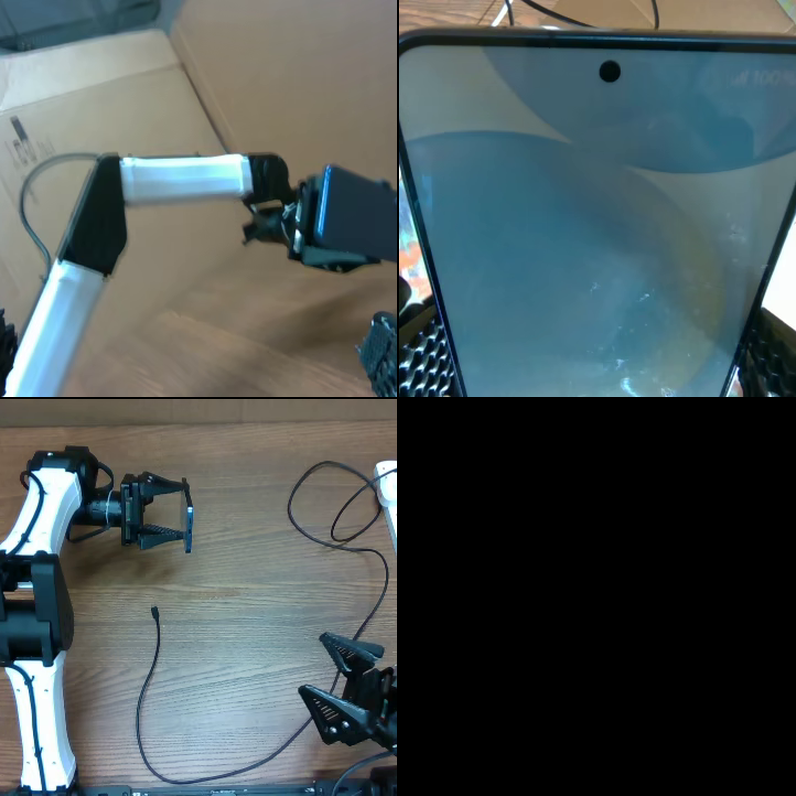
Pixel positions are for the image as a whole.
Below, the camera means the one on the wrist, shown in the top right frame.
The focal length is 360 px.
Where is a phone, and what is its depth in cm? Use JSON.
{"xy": [608, 221], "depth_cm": 7.2}
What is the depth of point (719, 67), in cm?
5.8
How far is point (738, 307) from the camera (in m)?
0.081
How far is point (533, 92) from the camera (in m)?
0.060
